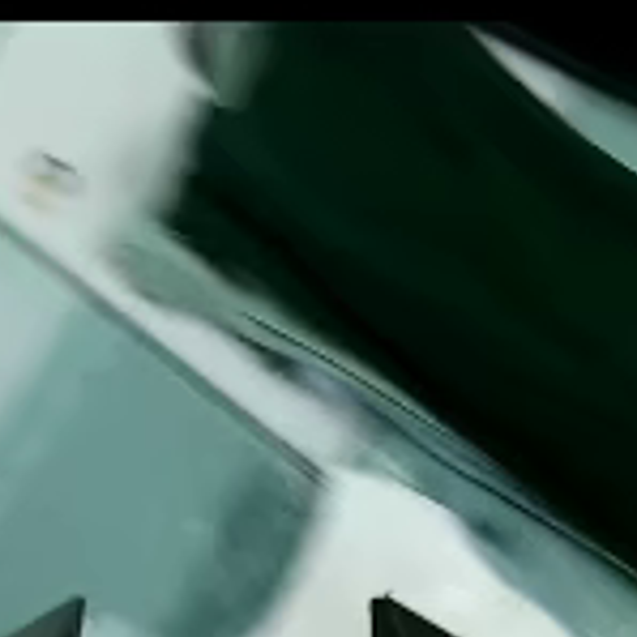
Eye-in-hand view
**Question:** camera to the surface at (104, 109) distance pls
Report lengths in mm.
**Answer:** 596

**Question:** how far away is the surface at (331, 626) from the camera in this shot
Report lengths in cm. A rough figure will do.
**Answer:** 51

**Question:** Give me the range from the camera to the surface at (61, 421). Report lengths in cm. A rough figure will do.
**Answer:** 54

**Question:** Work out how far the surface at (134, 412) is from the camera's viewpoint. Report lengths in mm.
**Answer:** 544

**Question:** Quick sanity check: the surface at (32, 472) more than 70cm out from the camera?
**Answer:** No

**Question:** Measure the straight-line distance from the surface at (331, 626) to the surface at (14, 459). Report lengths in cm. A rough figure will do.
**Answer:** 20

